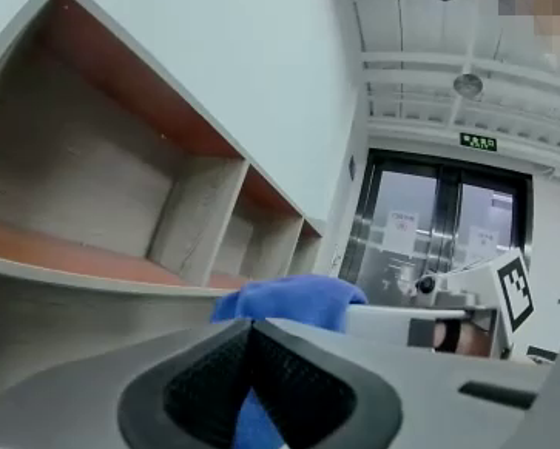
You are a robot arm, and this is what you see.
Camera-wise, the surface at (x=389, y=239) or the surface at (x=400, y=324), which is closer?
Answer: the surface at (x=400, y=324)
Looking at this photo, what's the depth of the surface at (x=70, y=141), in cm?
Answer: 21.7 cm
Give me the depth of the surface at (x=119, y=215). I need it in cm.
Answer: 30.8 cm
What's the depth to the surface at (x=176, y=156), in cm?
Answer: 37.5 cm
Which is nearer to the camera, would you say: the surface at (x=101, y=136) or the surface at (x=247, y=79)?
Answer: the surface at (x=101, y=136)
how far the surface at (x=70, y=141) from the surface at (x=101, y=136)
I need it in cm.
Answer: 4.4 cm
How far does the surface at (x=400, y=324) sit from the surface at (x=247, y=79), in cm?
Answer: 56.5 cm
